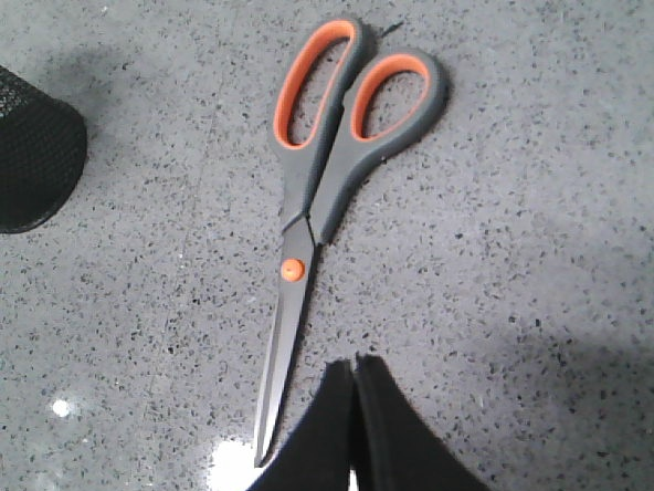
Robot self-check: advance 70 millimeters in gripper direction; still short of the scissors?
yes
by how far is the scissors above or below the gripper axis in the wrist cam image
23 millimeters up
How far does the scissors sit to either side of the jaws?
13 millimeters left
